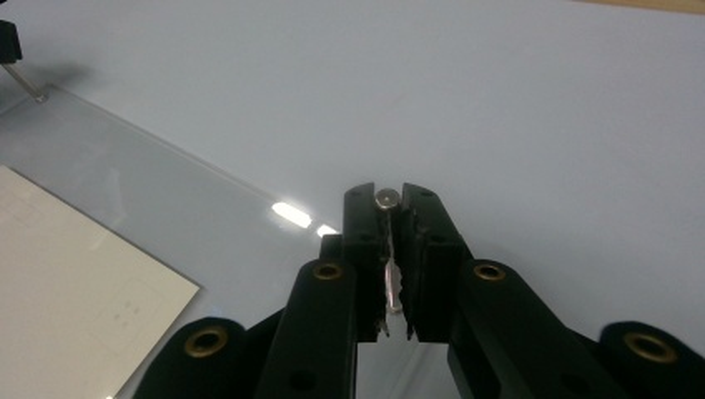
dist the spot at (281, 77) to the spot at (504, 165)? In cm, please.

Somewhere around 15.1 cm.

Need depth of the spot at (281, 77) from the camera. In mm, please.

Its depth is about 237 mm.

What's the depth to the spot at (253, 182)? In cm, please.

Depth: 18.8 cm.

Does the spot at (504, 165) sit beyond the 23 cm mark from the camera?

no

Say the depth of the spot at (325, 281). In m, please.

About 0.071 m from the camera.

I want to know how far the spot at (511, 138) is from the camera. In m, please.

Close to 0.175 m.

